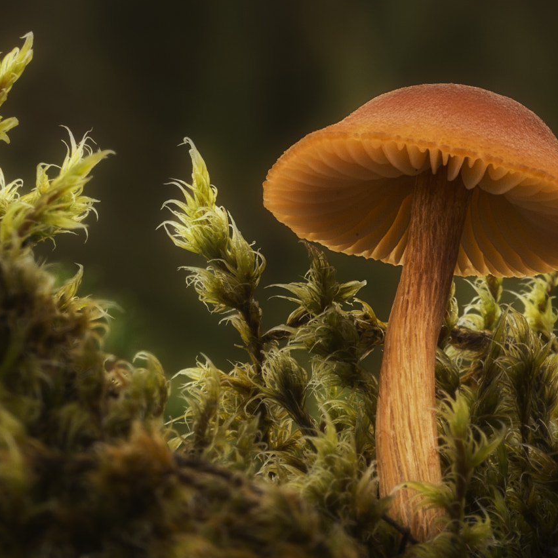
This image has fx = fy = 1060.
**Question:** Now find how far point (x=448, y=132) is from point (x=212, y=504). (in centimetres) No need to be exact. Write numbers in words.
**Answer:** four centimetres

**Question:** camera to the mushroom at (x=435, y=229) distance pls
(in centimetres) No need to be exact. Write numbers in words.
**Answer:** ten centimetres

**Question:** Measure how far point (x=1, y=263) and the mushroom stem at (x=418, y=349) are from each other. (in centimetres) No need to be exact. Write numbers in words.
**Answer:** four centimetres

**Question:** Where along the depth axis is the mushroom stem at (x=418, y=349), counting from the camera in centimetres? No need to be exact. Write numbers in words.
**Answer:** nine centimetres

**Question:** Would you say point (x=510, y=343) or point (x=1, y=263) is farther from the camera?
**Answer:** point (x=510, y=343)

**Question:** Range to point (x=212, y=504) in centimetres? No need to be exact. Write numbers in words.
**Answer:** six centimetres

**Question:** Where along the depth axis is point (x=448, y=132), counting from the camera in centimetres? No need to be exact. Write numbers in words.
**Answer:** eight centimetres

